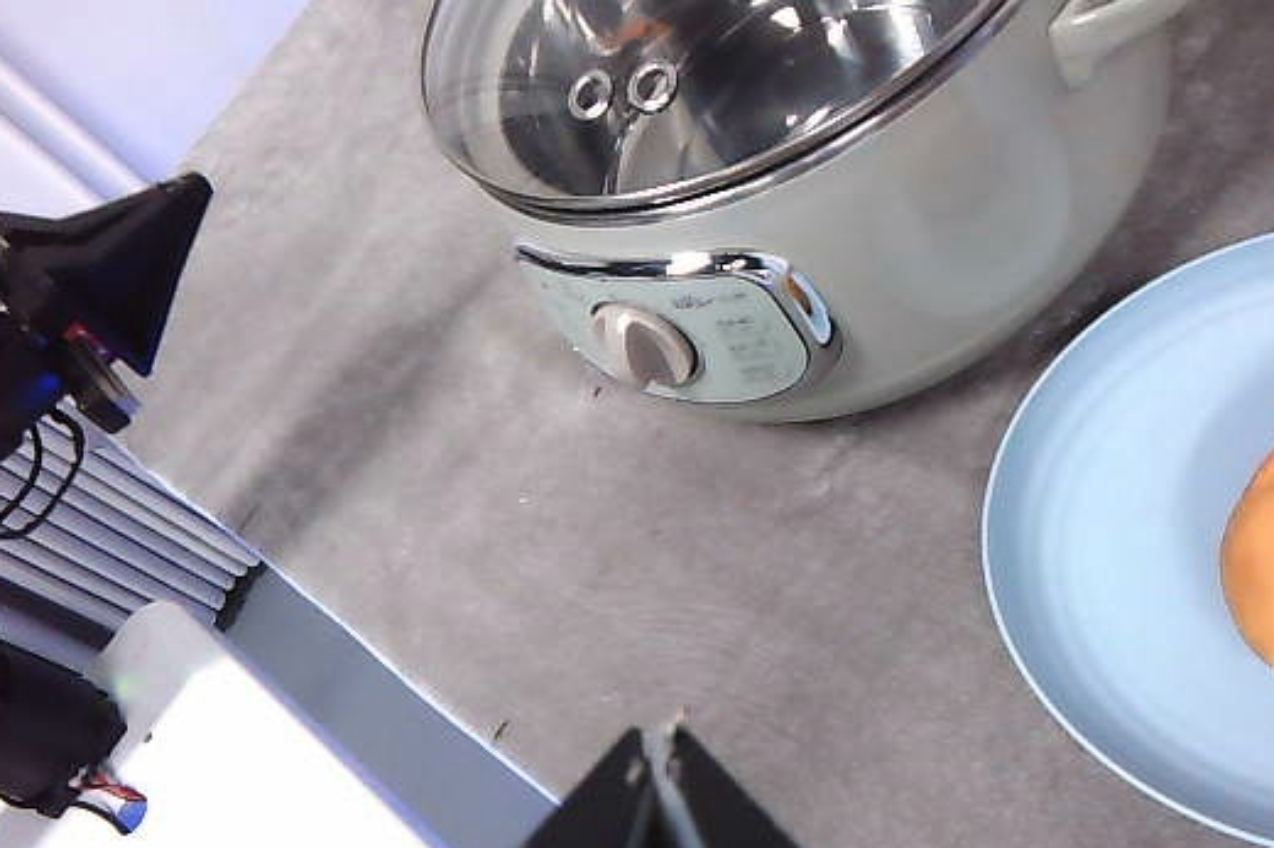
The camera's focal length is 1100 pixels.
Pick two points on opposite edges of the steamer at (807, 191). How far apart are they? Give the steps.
True size ≈ 21.8 cm
Endpoints: (483, 191), (1135, 191)
Size in the image = 1135 - 483 = 652 px
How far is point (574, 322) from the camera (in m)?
0.396
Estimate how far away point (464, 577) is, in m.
0.487
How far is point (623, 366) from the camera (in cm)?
38.8
